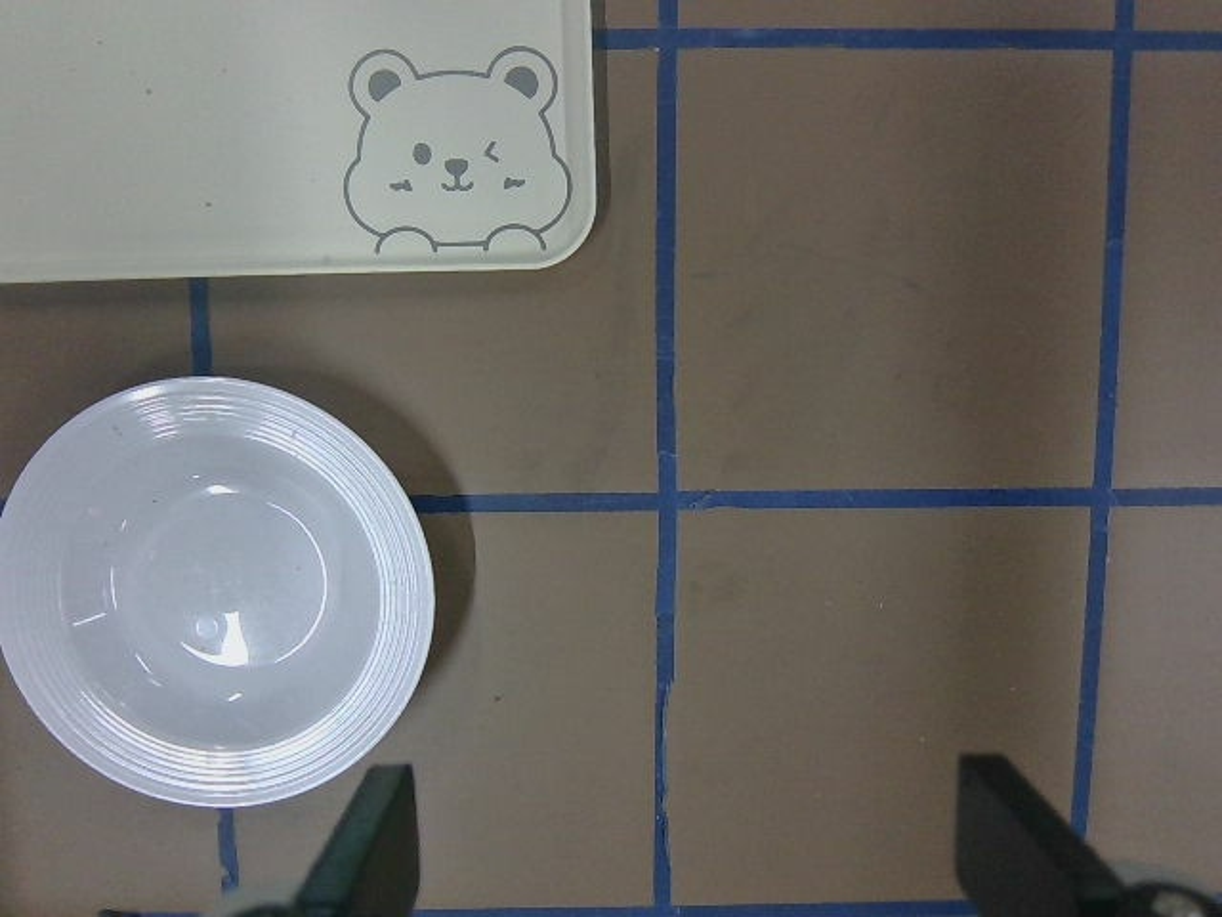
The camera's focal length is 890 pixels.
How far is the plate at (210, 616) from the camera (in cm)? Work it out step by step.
Actual size: about 22.5 cm
Edges: (217, 379), (217, 807)
Apparent size = 807 - 379 = 428 px
Distance from the camera = focal length * actual size / apparent size = 890 * 22.5 / 428 = 46.8 cm
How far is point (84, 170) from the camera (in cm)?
44.9
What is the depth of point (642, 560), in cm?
48.4
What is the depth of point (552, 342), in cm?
46.7
